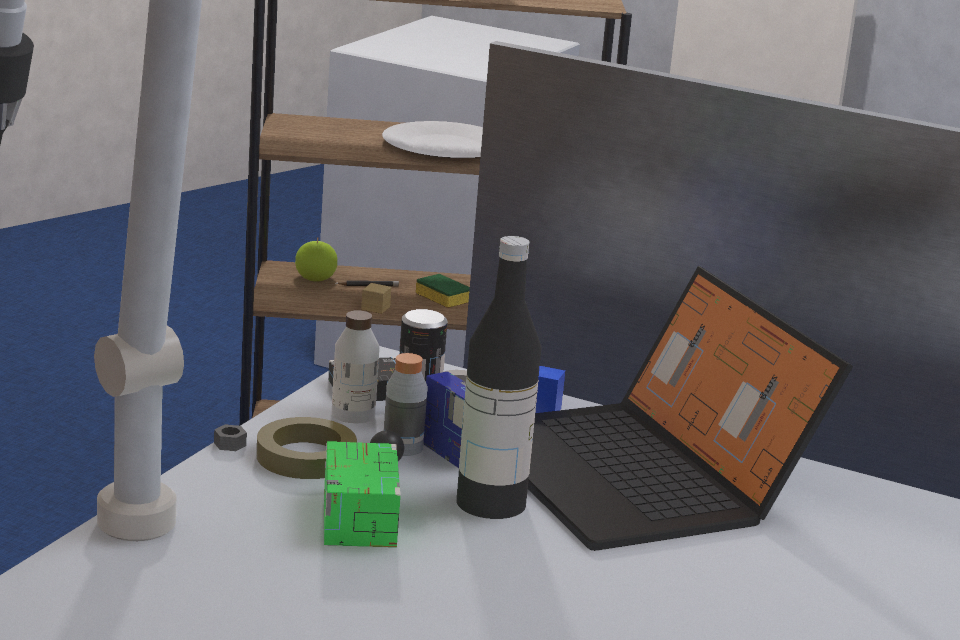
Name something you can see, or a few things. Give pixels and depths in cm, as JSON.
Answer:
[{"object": "bottle", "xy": [407, 402], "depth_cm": 212.3}]

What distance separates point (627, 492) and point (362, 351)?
1.158 feet

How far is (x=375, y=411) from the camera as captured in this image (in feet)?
7.399

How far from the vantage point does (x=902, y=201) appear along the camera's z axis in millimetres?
2407

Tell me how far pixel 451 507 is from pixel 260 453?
8.90 inches

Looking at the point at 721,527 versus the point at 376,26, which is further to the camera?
the point at 376,26

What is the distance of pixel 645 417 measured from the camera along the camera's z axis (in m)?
2.261

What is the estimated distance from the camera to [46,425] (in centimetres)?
424.4

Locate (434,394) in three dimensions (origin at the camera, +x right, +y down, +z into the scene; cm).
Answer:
(-5.1, 8.4, 214.4)

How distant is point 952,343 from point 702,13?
2983mm

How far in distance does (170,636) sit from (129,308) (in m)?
0.319

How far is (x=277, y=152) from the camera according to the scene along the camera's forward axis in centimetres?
328.8

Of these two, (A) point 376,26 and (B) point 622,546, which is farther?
(A) point 376,26

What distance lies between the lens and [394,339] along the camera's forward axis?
4556 mm

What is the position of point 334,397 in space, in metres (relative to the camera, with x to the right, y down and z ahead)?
(-0.171, 0.091, 2.221)

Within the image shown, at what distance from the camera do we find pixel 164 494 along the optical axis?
1.937 metres

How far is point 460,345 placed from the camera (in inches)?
176.28

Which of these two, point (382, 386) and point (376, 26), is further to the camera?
point (376, 26)
